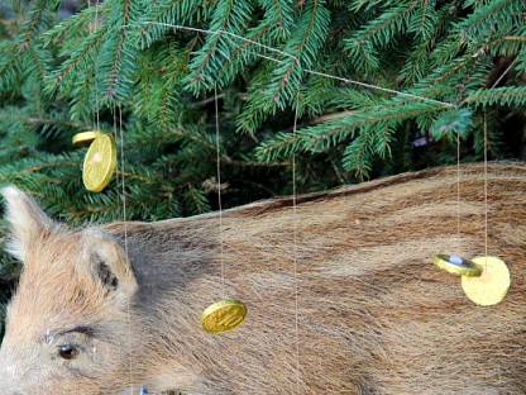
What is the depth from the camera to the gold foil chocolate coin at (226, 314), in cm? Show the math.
Opposite edges: (201, 323), (247, 308)
Real size across the view ≈ 11.4 cm
Size in the image = √((247 - 201)² + (323 - 308)²) = 48 px
Focal length ≈ 1190 px
Depth = focal length × real size / size in the image = 1190 × 11.4 / 48 = 282.6 cm
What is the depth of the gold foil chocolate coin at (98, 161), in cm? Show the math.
Opposite edges: (90, 131), (102, 191)
Real size across the view ≈ 15.0 cm
Size in the image = √((102 - 90)² + (191 - 131)²) = 61 px
Depth = focal length × real size / size in the image = 1190 × 15.0 / 61 = 292.6 cm
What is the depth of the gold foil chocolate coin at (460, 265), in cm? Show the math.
Opposite edges: (434, 259), (481, 272)
Real size across the view ≈ 11.0 cm
Size in the image = √((481 - 434)² + (272 - 259)²) = 49 px
Depth = focal length × real size / size in the image = 1190 × 11.0 / 49 = 267.1 cm
